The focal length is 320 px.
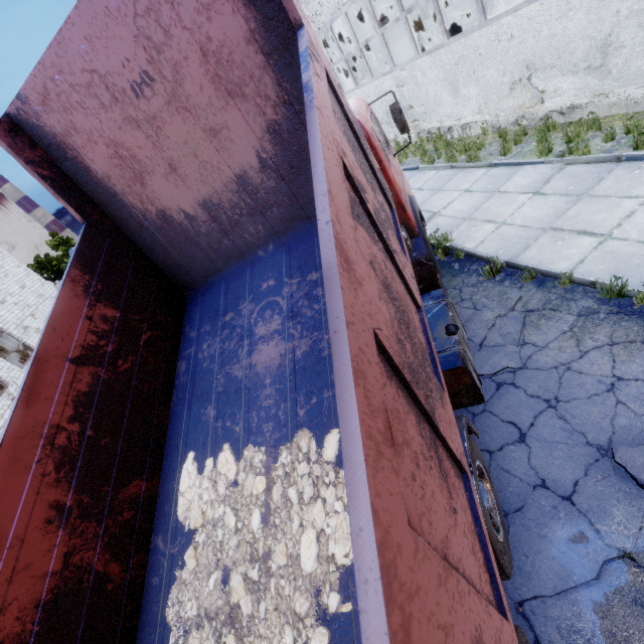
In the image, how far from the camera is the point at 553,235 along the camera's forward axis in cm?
596

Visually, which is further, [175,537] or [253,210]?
[253,210]

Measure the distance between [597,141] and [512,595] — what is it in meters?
8.77

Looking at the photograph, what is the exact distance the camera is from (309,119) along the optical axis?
175 cm

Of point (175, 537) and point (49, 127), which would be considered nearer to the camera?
point (175, 537)

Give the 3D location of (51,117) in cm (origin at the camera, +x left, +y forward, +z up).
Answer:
(274, 326, 207)

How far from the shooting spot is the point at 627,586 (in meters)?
2.81

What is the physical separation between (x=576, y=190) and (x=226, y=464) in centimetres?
791

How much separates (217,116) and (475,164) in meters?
8.49

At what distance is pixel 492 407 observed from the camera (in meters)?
4.50

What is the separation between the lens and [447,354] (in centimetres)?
365

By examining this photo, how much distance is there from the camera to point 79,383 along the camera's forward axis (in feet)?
9.97

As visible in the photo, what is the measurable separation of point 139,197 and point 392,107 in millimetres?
4268

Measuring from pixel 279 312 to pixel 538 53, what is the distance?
9.50 meters

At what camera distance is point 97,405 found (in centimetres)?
310

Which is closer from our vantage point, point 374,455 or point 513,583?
point 374,455

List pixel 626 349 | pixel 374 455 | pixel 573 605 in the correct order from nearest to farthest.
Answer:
pixel 374 455 < pixel 573 605 < pixel 626 349

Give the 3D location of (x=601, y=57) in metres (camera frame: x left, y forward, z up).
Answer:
(-5.94, 6.85, 5.62)

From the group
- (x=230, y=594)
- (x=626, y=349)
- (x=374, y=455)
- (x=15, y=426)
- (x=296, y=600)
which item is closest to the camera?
(x=374, y=455)

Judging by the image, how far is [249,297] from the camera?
372 centimetres

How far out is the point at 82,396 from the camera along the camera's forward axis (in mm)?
3018

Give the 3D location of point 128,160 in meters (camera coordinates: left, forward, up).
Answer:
(2.06, 3.42, 1.72)

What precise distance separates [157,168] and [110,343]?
193cm
